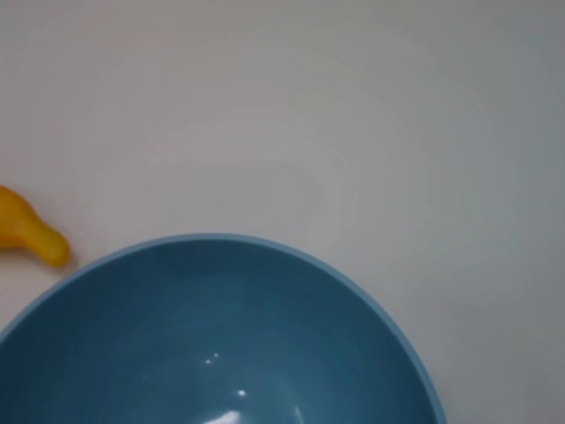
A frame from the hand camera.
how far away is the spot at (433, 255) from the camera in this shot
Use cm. 27.0 cm
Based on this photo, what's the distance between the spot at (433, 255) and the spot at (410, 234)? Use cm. 1.7 cm
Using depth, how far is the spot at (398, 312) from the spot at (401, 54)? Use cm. 20.2 cm
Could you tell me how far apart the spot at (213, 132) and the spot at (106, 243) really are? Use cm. 9.8 cm
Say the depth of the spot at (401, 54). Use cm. 37.5 cm
